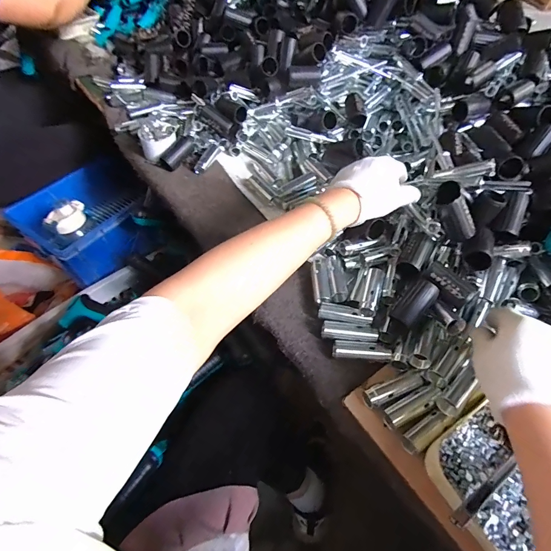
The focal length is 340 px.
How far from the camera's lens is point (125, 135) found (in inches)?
27.32

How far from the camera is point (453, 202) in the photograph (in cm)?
42.7

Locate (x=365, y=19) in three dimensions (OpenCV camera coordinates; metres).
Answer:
(0.179, -0.510, 0.676)

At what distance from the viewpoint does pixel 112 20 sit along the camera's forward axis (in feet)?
3.17

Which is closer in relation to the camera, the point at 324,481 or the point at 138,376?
the point at 138,376

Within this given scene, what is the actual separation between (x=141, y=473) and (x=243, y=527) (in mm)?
162

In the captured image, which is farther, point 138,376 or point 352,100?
point 352,100

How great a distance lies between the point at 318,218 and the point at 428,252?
19.0 cm

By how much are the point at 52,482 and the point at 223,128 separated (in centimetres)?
61.3

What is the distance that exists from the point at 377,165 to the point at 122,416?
37.4 centimetres

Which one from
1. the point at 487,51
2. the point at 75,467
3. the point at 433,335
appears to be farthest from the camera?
the point at 487,51

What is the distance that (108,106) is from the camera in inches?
29.96

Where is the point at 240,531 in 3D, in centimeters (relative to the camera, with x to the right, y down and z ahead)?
(-4.9, 35.4, 46.8)

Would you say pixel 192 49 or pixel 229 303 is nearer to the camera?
pixel 229 303

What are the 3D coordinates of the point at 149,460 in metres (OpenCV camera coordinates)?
(-0.181, 0.265, 0.485)

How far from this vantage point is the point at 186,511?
43.3cm

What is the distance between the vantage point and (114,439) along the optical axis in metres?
0.24

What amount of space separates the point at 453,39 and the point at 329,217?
0.53 m

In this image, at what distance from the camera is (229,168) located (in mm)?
657

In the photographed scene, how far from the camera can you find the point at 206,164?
64.1cm

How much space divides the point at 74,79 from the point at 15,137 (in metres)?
0.32

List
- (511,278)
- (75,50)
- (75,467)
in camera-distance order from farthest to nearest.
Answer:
(75,50) → (511,278) → (75,467)

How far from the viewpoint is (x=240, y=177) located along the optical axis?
2.123 ft
